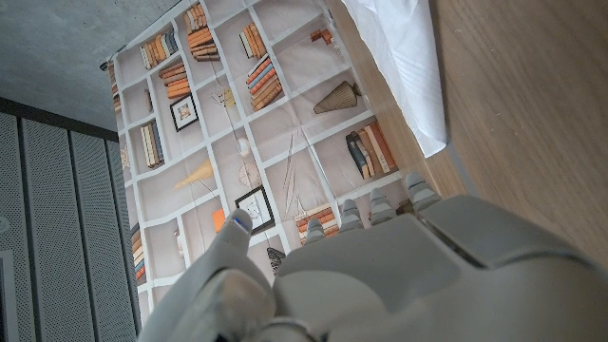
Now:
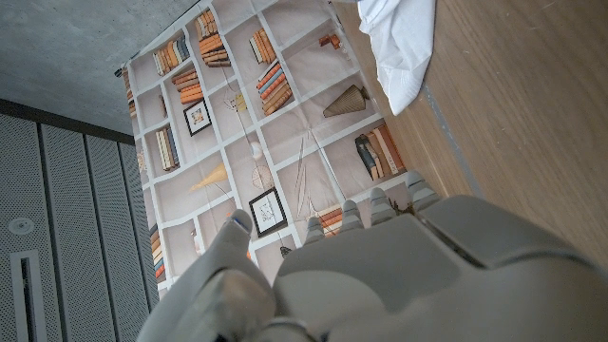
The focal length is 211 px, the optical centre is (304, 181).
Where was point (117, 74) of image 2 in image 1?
[102, 67]
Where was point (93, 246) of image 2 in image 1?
[74, 247]
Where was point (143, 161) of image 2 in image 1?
[127, 158]
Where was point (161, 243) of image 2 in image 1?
[142, 243]
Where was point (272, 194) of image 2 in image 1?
[259, 192]
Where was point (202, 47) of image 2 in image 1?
[192, 40]
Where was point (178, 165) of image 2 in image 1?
[162, 162]
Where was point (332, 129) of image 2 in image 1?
[323, 126]
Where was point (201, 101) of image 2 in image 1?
[189, 95]
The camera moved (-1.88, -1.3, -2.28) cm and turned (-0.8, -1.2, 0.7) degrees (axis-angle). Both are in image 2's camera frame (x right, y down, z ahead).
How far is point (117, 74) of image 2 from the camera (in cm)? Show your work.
Same point in image 1: (102, 67)
Lens distortion: small, but non-square pixels can throw off triangulation
Estimated depth ≈ 90.8 cm
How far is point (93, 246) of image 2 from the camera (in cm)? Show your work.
Same point in image 1: (74, 247)
Lens distortion: small
With the camera's turn undone = (74, 247) rotated by (0.8, 1.2, -0.7) degrees = (85, 245)
Shift in x = 85 - 93 = -8 px, too small to triangulate
Estimated depth ≈ 110.5 cm
